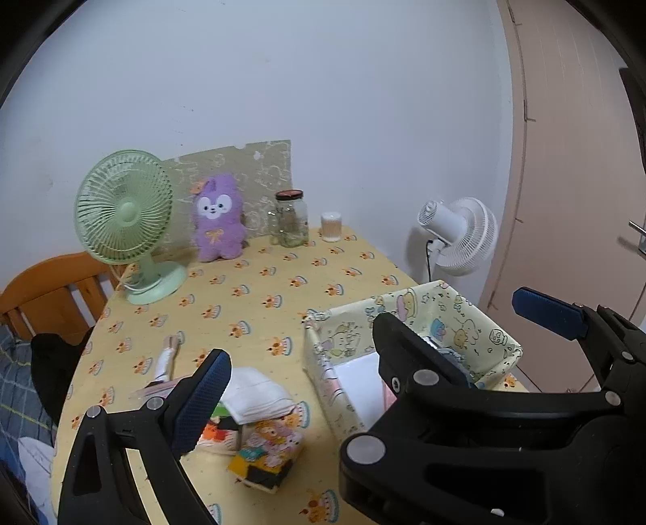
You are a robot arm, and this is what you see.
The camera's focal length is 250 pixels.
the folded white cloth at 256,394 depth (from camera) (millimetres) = 238
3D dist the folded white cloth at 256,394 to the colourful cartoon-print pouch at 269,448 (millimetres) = 61
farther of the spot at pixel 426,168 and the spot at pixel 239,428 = spot at pixel 426,168
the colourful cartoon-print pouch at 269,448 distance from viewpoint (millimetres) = 202
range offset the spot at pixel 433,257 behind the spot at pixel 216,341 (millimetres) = 440
